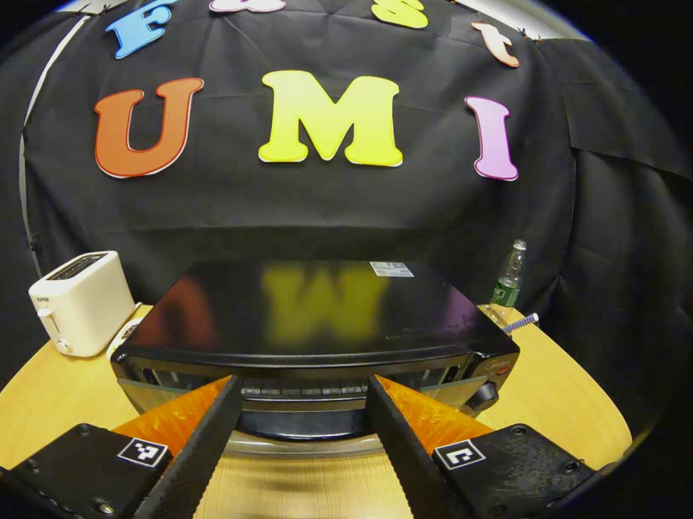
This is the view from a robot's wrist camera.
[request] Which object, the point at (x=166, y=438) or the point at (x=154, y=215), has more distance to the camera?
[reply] point at (x=154, y=215)
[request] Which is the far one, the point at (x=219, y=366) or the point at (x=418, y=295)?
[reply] point at (x=418, y=295)
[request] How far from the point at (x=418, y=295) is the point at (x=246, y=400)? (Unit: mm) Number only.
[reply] 187
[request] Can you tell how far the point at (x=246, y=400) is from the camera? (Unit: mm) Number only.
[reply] 132
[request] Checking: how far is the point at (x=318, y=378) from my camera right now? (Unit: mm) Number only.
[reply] 151
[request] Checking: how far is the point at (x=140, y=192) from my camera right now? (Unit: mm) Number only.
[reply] 487
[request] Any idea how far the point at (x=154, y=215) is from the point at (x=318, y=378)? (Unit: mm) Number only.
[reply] 591
